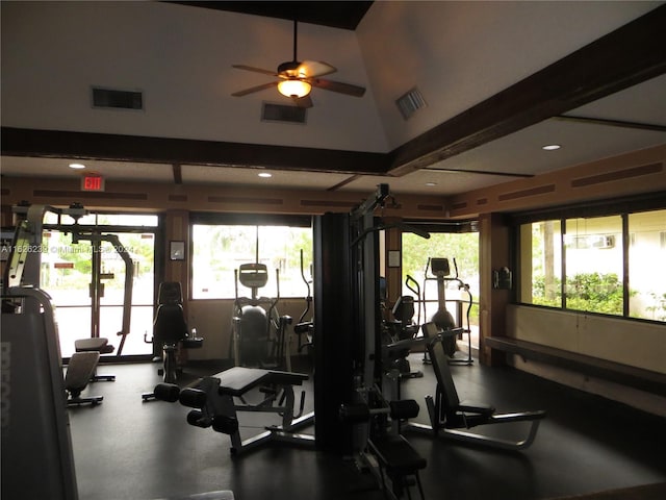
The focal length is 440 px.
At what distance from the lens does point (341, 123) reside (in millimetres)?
4238

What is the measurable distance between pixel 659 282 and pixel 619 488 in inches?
93.4

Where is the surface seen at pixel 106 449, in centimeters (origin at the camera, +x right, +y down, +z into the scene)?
(-183, 161, 354)

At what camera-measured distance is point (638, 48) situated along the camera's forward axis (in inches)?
81.5

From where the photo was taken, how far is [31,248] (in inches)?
99.6

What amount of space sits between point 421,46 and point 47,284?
19.4ft

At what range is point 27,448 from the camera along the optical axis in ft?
6.80

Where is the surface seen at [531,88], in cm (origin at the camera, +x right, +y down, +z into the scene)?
(124, -101, 275)

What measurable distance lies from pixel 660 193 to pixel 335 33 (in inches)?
139

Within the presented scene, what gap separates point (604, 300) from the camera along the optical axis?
5031 mm

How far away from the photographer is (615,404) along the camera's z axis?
15.2ft

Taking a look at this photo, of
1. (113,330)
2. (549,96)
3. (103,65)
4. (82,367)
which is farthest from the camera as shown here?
(113,330)

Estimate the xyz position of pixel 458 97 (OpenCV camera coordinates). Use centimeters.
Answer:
(95, -115, 331)

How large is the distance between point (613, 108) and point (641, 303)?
2.61m

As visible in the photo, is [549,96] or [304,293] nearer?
[549,96]

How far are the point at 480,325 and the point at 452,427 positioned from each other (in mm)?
3461

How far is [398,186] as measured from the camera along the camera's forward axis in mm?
6258

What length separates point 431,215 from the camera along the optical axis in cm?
711

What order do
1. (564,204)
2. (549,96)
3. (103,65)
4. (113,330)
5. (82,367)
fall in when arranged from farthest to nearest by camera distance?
(113,330) → (564,204) → (82,367) → (103,65) → (549,96)

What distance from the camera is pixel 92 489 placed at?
2932 mm

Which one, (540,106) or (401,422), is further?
(401,422)

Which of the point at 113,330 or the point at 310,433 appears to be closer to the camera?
the point at 310,433

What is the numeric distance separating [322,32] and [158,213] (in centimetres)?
410
